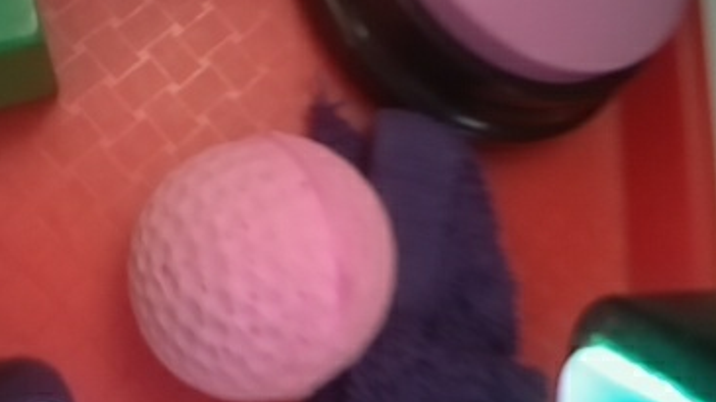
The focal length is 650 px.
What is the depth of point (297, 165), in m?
0.10
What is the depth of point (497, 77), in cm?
12.0
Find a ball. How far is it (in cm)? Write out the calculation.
Location: (263, 253)
Edges: (130, 267), (395, 267)
Size in pixels = 395 − 130 = 265 px
Actual size ≈ 4.1 cm
Depth = focal length × actual size / size in pixels = 650 × 4.1 / 265 = 10.1 cm
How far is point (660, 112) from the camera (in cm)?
15.2
